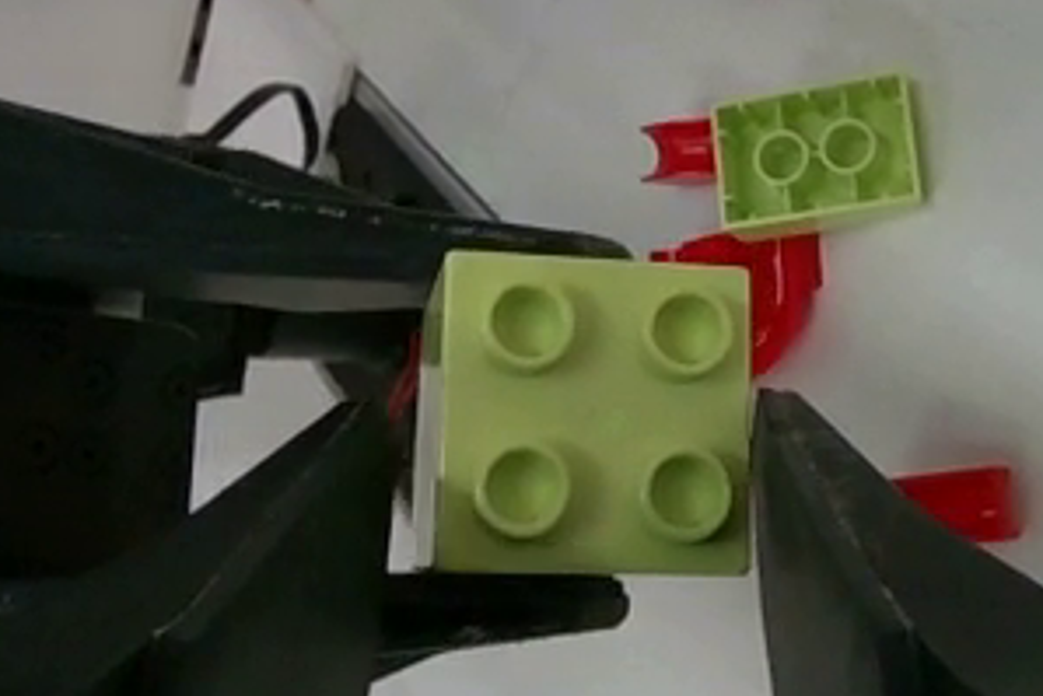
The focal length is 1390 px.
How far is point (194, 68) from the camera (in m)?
0.78
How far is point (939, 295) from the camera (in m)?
0.31
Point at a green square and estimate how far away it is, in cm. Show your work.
Position in the image: (586, 382)
Edge pixels: (582, 260), (582, 571)
Size in pixels = 571 - 260 = 311 px
Physical size ≈ 3.1 cm
Depth = focal length * physical size / size in pixels = 1390 * 3.1 / 311 = 13.9 cm
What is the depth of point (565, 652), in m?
0.43
